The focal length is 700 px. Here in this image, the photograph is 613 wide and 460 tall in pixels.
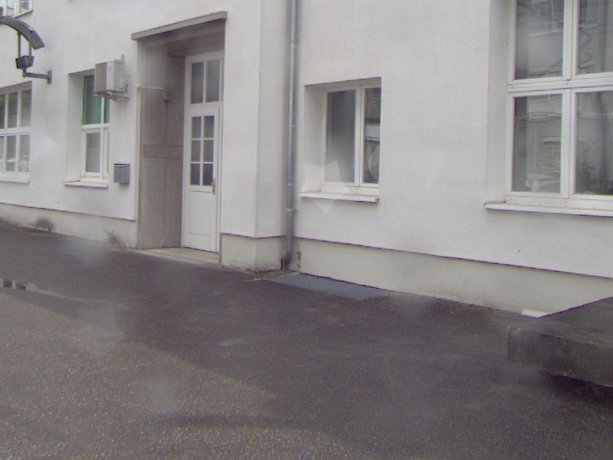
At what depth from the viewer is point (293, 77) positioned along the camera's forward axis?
31.5ft

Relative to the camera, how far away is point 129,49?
11.6 m

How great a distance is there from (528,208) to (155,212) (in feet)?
21.8

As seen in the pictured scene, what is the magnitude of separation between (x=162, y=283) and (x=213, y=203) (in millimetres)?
1663

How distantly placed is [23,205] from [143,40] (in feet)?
18.7

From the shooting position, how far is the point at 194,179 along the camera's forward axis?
11835mm

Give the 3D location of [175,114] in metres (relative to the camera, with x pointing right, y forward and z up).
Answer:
(-2.30, 11.93, 1.92)

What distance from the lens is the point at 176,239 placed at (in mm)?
12101

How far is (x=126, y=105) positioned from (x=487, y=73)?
255 inches

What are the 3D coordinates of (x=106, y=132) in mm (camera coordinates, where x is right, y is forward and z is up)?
(-3589, 12185, 1662)

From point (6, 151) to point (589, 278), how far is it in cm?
1745

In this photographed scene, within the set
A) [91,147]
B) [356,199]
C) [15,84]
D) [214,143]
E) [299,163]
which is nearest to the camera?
[356,199]

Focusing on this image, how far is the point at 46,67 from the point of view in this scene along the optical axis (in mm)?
13901

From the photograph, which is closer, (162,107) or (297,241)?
(297,241)

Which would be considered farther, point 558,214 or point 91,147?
point 91,147

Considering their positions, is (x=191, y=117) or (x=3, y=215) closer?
(x=191, y=117)

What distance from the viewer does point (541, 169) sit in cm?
911

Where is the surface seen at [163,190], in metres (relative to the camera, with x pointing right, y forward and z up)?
(-2.49, 11.98, 0.66)

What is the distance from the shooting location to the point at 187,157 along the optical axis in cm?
1199

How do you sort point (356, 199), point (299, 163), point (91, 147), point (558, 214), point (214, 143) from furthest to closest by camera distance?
point (91, 147)
point (214, 143)
point (299, 163)
point (356, 199)
point (558, 214)

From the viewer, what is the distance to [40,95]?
1420 cm

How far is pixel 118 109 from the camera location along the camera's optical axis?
11919 mm

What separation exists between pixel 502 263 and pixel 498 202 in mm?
622
